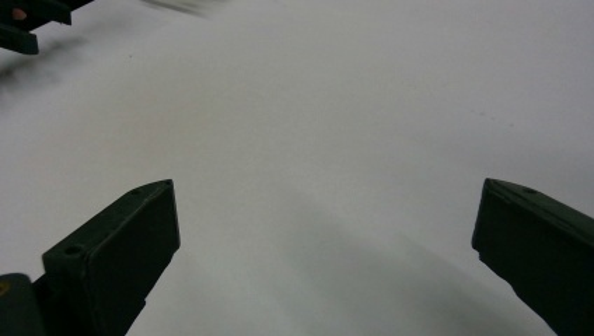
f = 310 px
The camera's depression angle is 49 deg.
